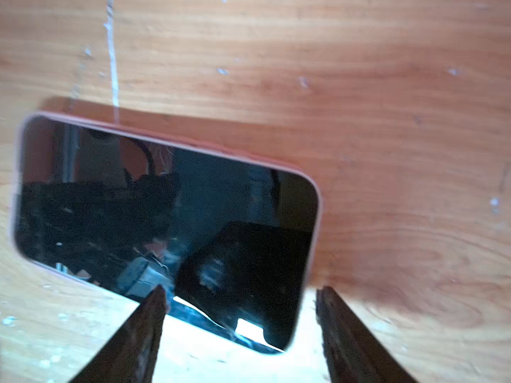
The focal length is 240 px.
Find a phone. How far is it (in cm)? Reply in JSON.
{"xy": [137, 213], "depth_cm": 11.7}
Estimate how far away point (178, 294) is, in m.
0.118
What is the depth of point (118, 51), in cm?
11.8
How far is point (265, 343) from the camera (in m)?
0.114
